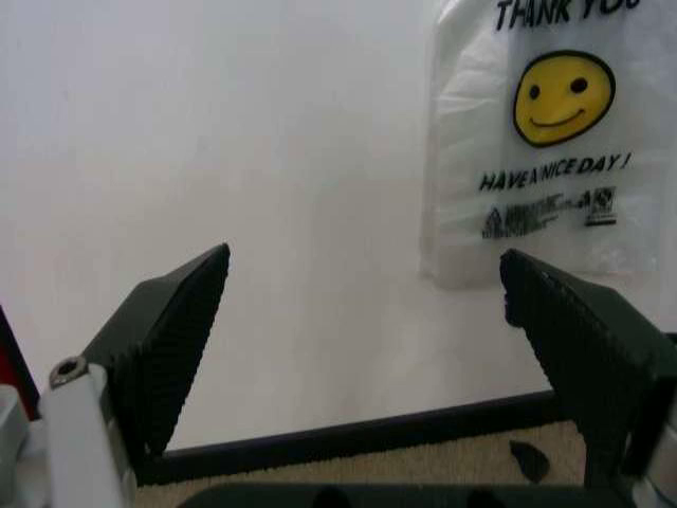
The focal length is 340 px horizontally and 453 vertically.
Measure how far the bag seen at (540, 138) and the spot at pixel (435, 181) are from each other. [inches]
5.4 inches

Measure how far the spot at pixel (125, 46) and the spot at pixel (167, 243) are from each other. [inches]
7.5 inches

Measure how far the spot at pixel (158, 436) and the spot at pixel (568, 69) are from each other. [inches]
20.3 inches

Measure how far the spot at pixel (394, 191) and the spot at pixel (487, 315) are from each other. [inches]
8.5 inches

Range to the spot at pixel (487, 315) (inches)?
21.0 inches

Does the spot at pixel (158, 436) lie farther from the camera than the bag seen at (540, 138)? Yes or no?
no

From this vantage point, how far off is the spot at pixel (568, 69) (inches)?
16.5 inches

